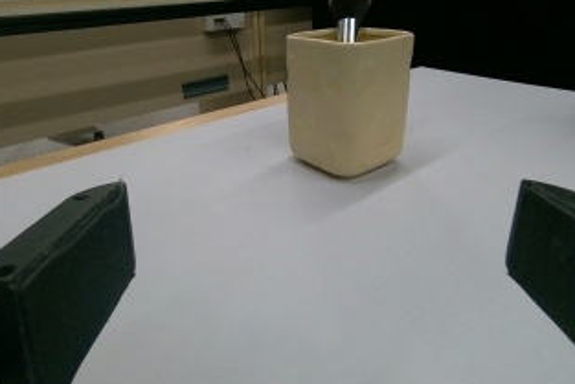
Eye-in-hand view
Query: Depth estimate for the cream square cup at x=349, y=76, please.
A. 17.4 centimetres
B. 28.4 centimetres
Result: B.
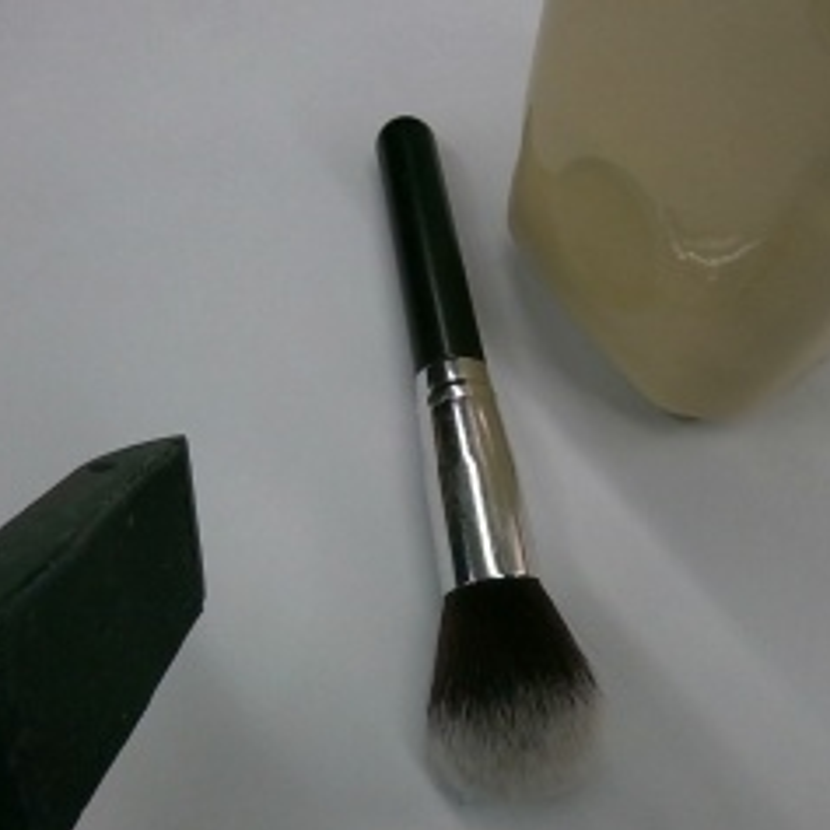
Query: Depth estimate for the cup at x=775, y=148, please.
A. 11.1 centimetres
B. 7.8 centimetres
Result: A.
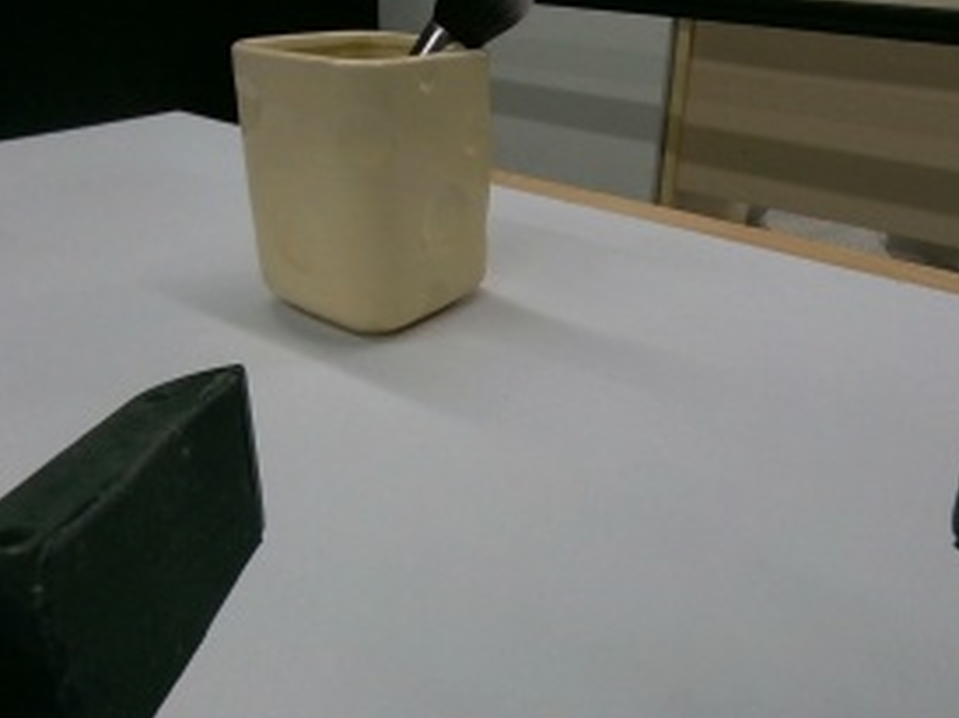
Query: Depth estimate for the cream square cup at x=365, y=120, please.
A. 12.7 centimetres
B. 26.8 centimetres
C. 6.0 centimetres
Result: B.
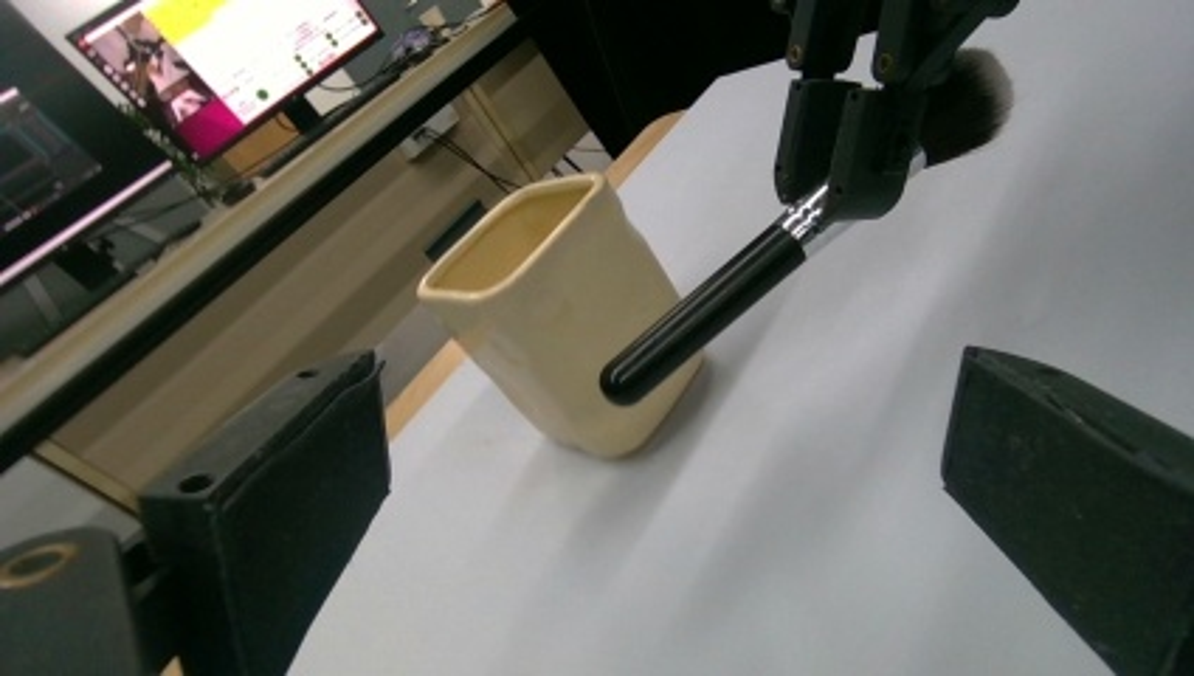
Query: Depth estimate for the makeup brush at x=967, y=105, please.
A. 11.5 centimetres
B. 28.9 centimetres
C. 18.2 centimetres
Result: C.
